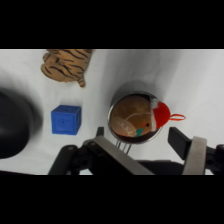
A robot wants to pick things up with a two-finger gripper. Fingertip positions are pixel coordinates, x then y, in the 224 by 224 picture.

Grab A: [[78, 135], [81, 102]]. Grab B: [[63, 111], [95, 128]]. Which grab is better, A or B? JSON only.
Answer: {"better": "A", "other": "finger_hits_object"}

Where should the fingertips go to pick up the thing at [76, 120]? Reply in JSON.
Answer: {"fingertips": [[71, 103], [79, 132]]}

